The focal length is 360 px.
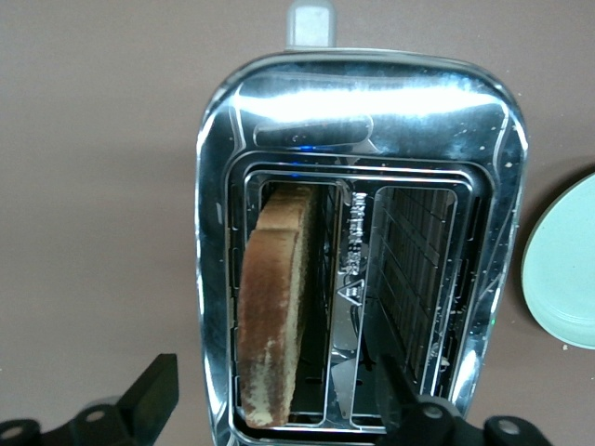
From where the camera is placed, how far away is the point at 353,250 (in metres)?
0.172

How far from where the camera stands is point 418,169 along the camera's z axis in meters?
0.158

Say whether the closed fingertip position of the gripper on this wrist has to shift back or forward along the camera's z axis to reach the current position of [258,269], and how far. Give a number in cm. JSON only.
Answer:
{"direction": "back", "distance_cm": 3.0}

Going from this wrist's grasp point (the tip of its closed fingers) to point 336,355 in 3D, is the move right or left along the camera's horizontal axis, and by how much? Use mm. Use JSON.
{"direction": "right", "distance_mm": 29}

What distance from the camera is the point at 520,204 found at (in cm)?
16.6

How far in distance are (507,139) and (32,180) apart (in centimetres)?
40.2

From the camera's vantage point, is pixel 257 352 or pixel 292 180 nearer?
pixel 257 352

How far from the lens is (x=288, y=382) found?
0.499ft

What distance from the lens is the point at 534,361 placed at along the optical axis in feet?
1.334

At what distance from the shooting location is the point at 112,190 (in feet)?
1.153

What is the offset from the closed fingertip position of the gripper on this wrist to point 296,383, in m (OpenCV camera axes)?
(0.008, 0.026, 0.037)

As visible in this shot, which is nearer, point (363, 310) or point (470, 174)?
point (470, 174)

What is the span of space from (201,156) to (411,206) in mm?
129

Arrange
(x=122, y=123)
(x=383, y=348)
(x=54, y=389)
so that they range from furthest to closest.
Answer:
(x=54, y=389) → (x=122, y=123) → (x=383, y=348)

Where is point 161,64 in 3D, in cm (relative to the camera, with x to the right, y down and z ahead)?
(-12.3, -14.3, 31.6)

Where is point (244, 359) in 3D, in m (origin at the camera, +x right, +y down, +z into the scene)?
(-0.021, 0.050, 0.136)

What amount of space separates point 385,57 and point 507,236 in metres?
0.099

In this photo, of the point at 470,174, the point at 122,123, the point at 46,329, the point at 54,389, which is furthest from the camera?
the point at 54,389

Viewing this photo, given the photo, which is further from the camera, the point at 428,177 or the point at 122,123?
the point at 122,123

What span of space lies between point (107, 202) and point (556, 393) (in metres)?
0.543

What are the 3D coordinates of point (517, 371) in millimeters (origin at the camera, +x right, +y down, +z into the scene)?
(250, 166, 411)

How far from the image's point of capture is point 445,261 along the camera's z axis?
6.90 inches

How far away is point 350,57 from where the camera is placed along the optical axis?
5.91 inches

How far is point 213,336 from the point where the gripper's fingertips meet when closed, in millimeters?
38

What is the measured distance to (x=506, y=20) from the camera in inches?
11.91

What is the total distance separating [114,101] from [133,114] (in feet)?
0.064

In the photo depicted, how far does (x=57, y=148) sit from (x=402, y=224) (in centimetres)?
32.3
